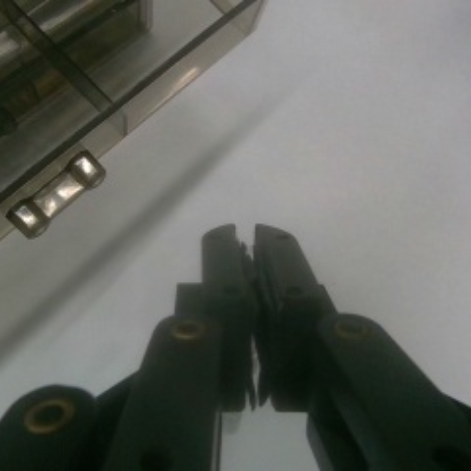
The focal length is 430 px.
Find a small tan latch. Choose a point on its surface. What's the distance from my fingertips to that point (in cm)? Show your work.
Where the fingertips would meet: at (240, 263), depth ≈ 11.4 cm
Small tan latch: at (81, 177), depth ≈ 14.4 cm
Ahead = object depth - fingertip depth = 14.4 - 11.4 = 3.0 cm
Right of the fingertips ≈ -5.1 cm
Down from the fingertips ≈ -2.7 cm
Straight-line distance = √(ahead² + right² + down²) = √(3.0² + (-5.1)² + (-2.7)²) = 6.5 cm
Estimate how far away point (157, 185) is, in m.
0.236
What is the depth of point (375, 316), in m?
0.238
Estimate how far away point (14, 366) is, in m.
0.204
